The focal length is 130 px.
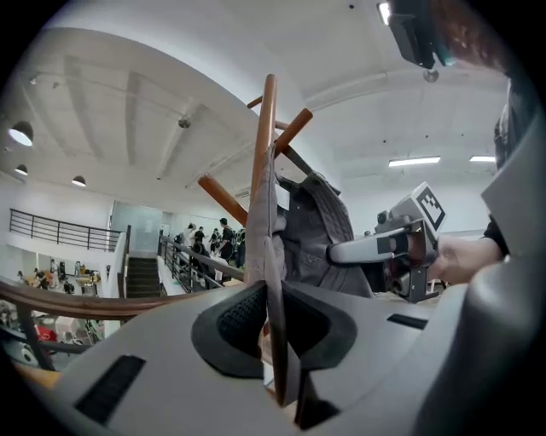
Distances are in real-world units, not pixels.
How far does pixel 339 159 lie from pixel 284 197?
3.64 meters

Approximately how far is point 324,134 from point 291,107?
1.39m

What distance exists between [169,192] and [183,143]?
10.676 ft

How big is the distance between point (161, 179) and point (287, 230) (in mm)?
6413

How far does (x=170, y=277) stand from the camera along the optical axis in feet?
8.37

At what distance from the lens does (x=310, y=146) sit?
64.06 inches

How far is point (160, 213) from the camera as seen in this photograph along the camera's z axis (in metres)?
5.03

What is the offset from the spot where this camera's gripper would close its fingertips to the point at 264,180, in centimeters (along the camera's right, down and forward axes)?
(-1.6, -9.4, 2.4)

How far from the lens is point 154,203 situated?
4.49 meters

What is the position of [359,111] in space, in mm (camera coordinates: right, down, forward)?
(1554, -1905, 1607)

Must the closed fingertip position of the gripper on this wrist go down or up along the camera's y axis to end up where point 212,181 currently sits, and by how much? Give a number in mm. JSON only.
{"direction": "up", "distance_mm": 95}

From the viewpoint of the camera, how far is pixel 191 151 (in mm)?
3006

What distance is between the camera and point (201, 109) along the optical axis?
5.911ft

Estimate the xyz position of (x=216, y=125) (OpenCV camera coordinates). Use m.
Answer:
(-1.143, -1.937, 2.208)

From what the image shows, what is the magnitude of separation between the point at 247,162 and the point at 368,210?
371.0cm

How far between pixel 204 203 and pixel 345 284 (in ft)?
22.65

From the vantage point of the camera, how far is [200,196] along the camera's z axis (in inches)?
230.34

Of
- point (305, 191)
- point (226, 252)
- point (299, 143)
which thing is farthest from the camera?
point (226, 252)

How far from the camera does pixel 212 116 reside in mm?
1976

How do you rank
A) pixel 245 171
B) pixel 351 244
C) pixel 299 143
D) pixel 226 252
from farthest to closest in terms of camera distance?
pixel 245 171
pixel 226 252
pixel 299 143
pixel 351 244

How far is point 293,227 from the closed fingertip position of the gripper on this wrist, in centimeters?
7.4

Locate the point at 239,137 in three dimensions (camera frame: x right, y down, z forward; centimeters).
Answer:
(-70.5, -178.6, 250.8)

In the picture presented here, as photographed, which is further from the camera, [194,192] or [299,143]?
[194,192]

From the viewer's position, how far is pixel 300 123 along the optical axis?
149 millimetres

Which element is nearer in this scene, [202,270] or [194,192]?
[202,270]

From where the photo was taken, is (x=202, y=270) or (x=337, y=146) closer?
(x=202, y=270)

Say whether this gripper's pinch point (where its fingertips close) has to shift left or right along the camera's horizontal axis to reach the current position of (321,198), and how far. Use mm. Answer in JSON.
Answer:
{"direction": "right", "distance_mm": 58}
